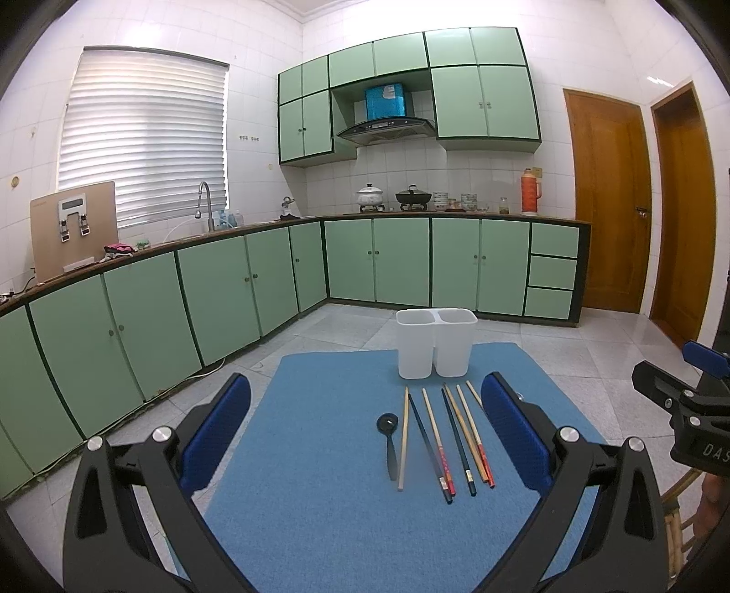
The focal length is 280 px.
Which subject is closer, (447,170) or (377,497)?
(377,497)

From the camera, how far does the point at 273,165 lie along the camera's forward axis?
7.873 ft

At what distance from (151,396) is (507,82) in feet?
9.847

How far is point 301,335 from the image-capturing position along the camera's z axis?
1.949 meters

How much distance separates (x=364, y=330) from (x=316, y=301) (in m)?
0.619

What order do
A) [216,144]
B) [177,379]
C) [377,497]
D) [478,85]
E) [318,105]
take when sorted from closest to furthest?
[377,497] < [177,379] < [478,85] < [216,144] < [318,105]

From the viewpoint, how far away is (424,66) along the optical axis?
159.3 centimetres

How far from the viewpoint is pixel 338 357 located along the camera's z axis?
25.03 inches

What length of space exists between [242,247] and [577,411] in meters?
1.754

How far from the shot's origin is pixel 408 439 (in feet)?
1.262

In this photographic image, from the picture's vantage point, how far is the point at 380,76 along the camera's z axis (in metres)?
1.778

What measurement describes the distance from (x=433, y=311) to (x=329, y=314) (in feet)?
5.924

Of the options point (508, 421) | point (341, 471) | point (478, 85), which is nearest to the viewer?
point (508, 421)

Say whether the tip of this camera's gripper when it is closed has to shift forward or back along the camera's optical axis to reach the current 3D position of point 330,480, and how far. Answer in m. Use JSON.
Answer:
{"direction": "forward", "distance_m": 0.185}

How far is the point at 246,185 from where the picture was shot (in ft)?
7.068

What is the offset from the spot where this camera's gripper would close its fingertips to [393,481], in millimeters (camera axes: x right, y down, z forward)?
(35, 203, 180)

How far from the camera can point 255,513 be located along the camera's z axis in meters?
0.253

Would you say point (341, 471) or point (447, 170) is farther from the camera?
point (447, 170)

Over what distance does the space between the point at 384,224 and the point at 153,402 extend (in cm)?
197.6

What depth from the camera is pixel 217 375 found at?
143.1cm

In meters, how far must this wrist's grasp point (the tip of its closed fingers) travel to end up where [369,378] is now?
0.439

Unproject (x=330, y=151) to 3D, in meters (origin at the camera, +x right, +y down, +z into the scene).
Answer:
(-0.322, -1.302, 2.219)

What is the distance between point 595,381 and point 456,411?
4.249ft

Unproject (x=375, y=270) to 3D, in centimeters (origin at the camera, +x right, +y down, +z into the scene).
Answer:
(7.0, -23.7, 227.7)

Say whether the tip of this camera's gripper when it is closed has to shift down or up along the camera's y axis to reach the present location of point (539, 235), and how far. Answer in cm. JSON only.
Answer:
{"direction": "up", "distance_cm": 47.1}

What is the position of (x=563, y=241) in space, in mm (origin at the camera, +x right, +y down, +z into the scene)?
(1346, -400, 1549)

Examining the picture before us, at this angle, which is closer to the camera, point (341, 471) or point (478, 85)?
point (341, 471)
